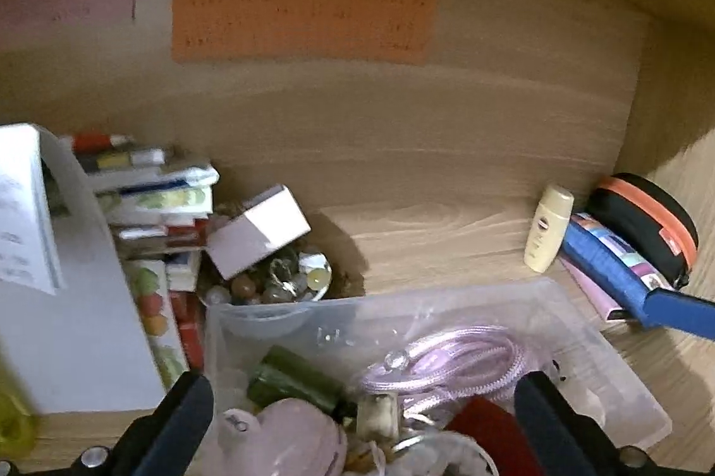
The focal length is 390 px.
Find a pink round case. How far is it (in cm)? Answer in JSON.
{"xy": [289, 460], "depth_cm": 15.6}
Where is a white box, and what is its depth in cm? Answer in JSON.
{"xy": [263, 230], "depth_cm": 25.7}
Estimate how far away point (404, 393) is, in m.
0.23
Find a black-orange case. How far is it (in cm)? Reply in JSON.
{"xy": [649, 220], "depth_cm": 33.9}
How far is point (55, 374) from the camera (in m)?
0.20
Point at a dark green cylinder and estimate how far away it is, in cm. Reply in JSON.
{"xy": [295, 384], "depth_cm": 21.6}
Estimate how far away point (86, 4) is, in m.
0.17
